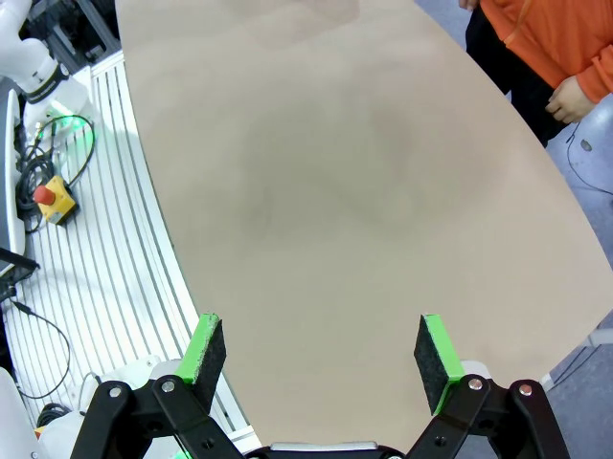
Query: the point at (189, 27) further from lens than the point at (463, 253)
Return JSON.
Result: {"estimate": true}
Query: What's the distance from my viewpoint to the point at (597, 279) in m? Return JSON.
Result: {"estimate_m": 0.413}
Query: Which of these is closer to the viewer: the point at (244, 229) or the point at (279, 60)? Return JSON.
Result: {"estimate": "point at (244, 229)"}
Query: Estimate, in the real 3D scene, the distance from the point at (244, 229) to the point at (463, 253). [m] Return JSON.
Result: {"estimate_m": 0.299}
